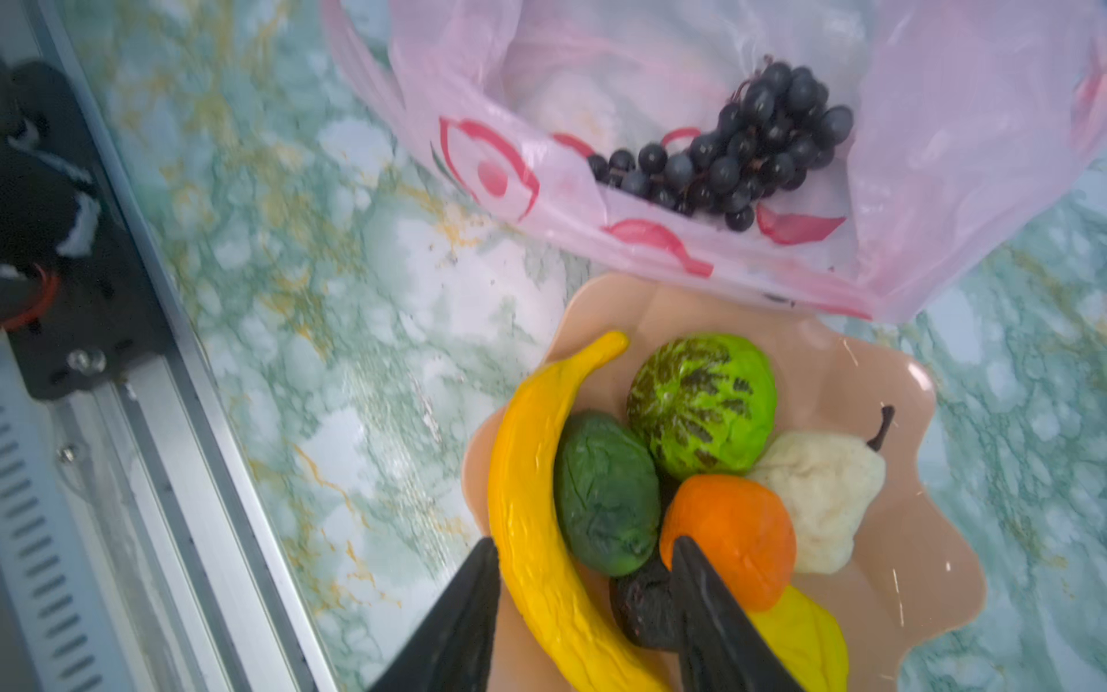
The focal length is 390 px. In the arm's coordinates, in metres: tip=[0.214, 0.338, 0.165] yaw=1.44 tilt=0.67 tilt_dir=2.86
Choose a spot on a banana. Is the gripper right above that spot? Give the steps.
Banana: at (534, 481)
Going straight down, the gripper lands at: (555, 495)
Gap right in the image ≈ -0.009 m
Gap up in the image ≈ 0.006 m
Image right, in the arm's axes = (cos(yaw), sin(yaw)) = (cos(1.44), sin(1.44)) = (0.130, 0.991)
Image up, in the arm's axes = (-sin(yaw), cos(yaw)) = (-0.991, 0.130)
Move = gap right * image right + gap up * image up = -0.009 * (0.130, 0.991) + 0.006 * (-0.991, 0.130) = (-0.007, -0.008) m
Goal = tip + move = (0.214, 0.338) + (-0.007, -0.008) = (0.207, 0.330) m
Distance to move = sqrt((-0.007)^2 + (-0.008)^2) = 0.011 m
Lined up (within 0.02 m)? 0.011 < 0.02, so yes
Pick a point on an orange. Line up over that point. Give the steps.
Orange: at (729, 538)
Going straight down, the gripper lands at: (555, 495)
Gap right in the image ≈ 0.068 m
Gap up in the image ≈ -0.012 m
Image right, in the arm's axes = (cos(yaw), sin(yaw)) = (cos(1.44), sin(1.44)) = (0.130, 0.991)
Image up, in the arm's axes = (-sin(yaw), cos(yaw)) = (-0.991, 0.130)
Move = gap right * image right + gap up * image up = 0.068 * (0.130, 0.991) + (-0.012) * (-0.991, 0.130) = (0.021, 0.066) m
Goal = tip + move = (0.214, 0.338) + (0.021, 0.066) = (0.235, 0.404) m
Distance to move = sqrt(0.021^2 + 0.066^2) = 0.069 m
Lined up before moving (within 0.02 m)? 0.069 >= 0.02, so no
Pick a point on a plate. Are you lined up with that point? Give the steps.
Plate: at (887, 598)
Going straight down, the gripper lands at: (555, 495)
Gap right in the image ≈ 0.185 m
Gap up in the image ≈ -0.058 m
Image right, in the arm's axes = (cos(yaw), sin(yaw)) = (cos(1.44), sin(1.44)) = (0.130, 0.991)
Image up, in the arm's axes = (-sin(yaw), cos(yaw)) = (-0.991, 0.130)
Move = gap right * image right + gap up * image up = 0.185 * (0.130, 0.991) + (-0.058) * (-0.991, 0.130) = (0.082, 0.176) m
Goal = tip + move = (0.214, 0.338) + (0.082, 0.176) = (0.296, 0.514) m
Distance to move = sqrt(0.082^2 + 0.176^2) = 0.194 m
Lined up (within 0.02 m)? 0.194 >= 0.02, so no
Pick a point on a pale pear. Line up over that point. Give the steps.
Pale pear: at (821, 497)
Going straight down, the gripper lands at: (555, 495)
Gap right in the image ≈ 0.124 m
Gap up in the image ≈ -0.002 m
Image right, in the arm's axes = (cos(yaw), sin(yaw)) = (cos(1.44), sin(1.44)) = (0.130, 0.991)
Image up, in the arm's axes = (-sin(yaw), cos(yaw)) = (-0.991, 0.130)
Move = gap right * image right + gap up * image up = 0.124 * (0.130, 0.991) + (-0.002) * (-0.991, 0.130) = (0.018, 0.123) m
Goal = tip + move = (0.214, 0.338) + (0.018, 0.123) = (0.232, 0.461) m
Distance to move = sqrt(0.018^2 + 0.123^2) = 0.124 m
Lined up before moving (within 0.02 m)? 0.124 >= 0.02, so no
